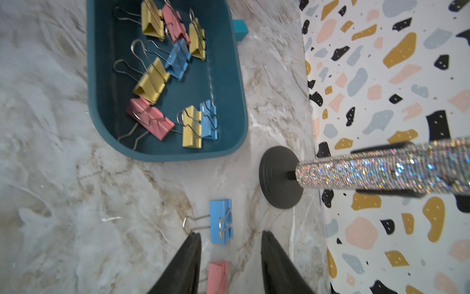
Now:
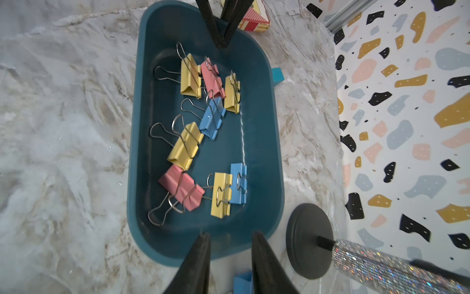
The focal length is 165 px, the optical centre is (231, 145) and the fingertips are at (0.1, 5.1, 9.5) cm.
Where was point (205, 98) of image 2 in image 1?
[169, 42]
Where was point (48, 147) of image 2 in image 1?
[4, 71]
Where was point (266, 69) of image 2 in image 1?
[226, 12]
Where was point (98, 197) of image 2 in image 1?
[64, 122]
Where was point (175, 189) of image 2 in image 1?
[143, 115]
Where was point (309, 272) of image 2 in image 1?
[282, 202]
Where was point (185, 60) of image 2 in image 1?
[146, 1]
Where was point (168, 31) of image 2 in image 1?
out of view
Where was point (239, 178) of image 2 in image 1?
[209, 117]
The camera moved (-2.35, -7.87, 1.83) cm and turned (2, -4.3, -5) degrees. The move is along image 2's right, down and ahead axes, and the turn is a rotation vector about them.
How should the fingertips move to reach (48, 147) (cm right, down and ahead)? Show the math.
In image 1: (4, 71)
Lens distortion: small
Corrected for the turn = (4, 71) rotated by (-2, 4.3, 5) degrees = (46, 67)
Disparity in y = 67 - 147 = -80 px
Pixels from centre = 67 - 145 = -78 px
Depth = (focal length · move down - pixels from centre · move ahead) / disparity = (165 · (-7.87) - (-78) · 1.83) / (-80) = (-1298.55 - (-142.74)) / (-80) = -1155.81 / (-80) = 14.4 cm
Right of the camera = (x - centre x) · depth / focal length = (48 - 231) · 14.4 / 165 = -16.0 cm
Down from the camera = (y - centre y) · depth / focal length = (147 - 145) · 14.4 / 165 = 0.2 cm
Offset = (right, down, depth) - fingertips = (-16.0, 0.2, 14.4) - (0.1, 5.1, 9.5) = (-16.1, -4.9, 4.9) cm
Would closing now pinch that exact spot? no
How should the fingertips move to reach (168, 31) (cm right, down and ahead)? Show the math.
In image 1: out of view, so can't triangulate
Depth ≈ 19.9 cm
Right of the camera ≈ -7.7 cm
Down from the camera ≈ -12.8 cm
Offset = (right, down, depth) - fingertips = (-7.7, -12.8, 19.9) - (0.1, 5.1, 9.5) = (-7.8, -17.9, 10.4) cm
Would closing now pinch that exact spot? no
